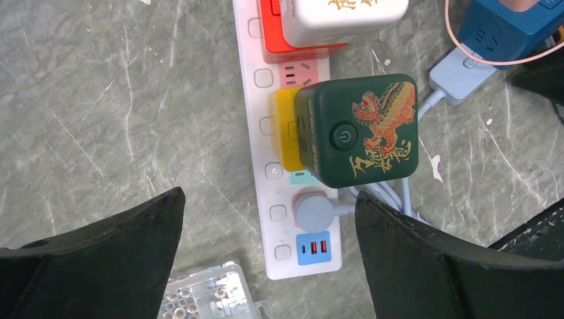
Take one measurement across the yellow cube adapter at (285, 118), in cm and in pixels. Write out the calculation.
Real size ≈ 5.9 cm
Endpoints: (284, 88), (288, 171)
Size in pixels = √((288 - 284)² + (171 - 88)²) = 83 px
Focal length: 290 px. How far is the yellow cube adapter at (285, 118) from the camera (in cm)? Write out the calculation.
Distance = focal length × real size / size in pixels = 290 × 5.9 / 83 = 20.6 cm
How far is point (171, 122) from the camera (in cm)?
29.5
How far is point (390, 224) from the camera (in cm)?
10.0
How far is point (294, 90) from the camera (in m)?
0.197
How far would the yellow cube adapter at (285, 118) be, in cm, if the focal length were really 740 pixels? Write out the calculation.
Distance = focal length × real size / size in pixels = 740 × 5.9 / 83 = 52.6 cm
